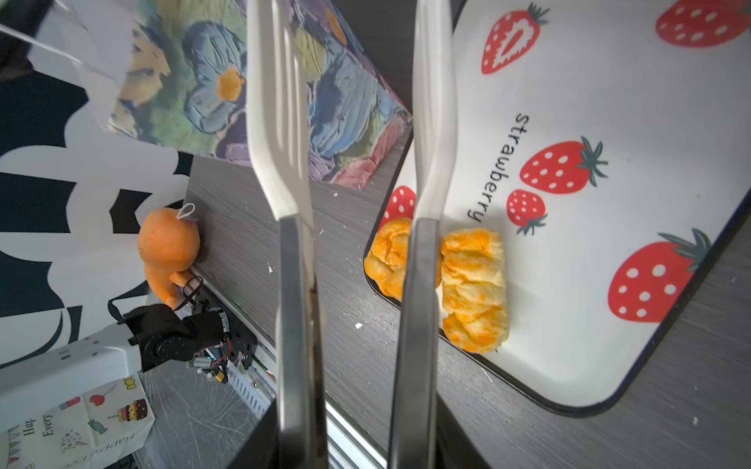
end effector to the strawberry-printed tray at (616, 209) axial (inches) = 5.9
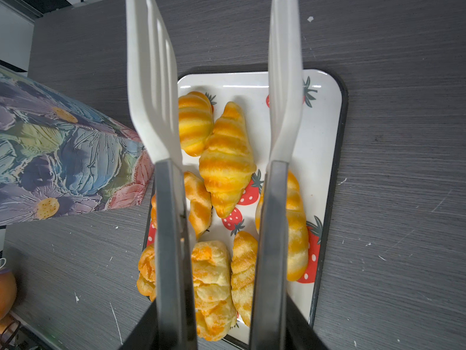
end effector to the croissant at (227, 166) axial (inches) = 6.5
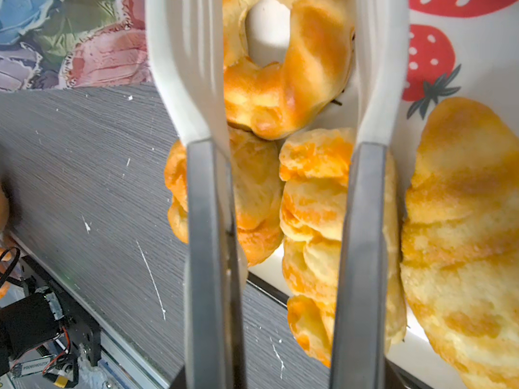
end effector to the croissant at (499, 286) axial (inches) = 0.7
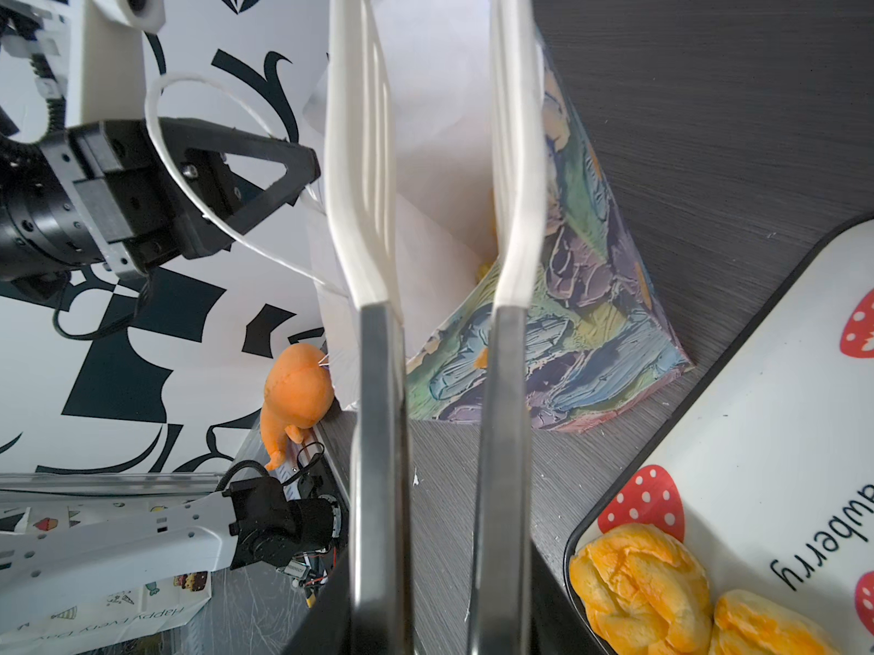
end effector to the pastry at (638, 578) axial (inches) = 3.5
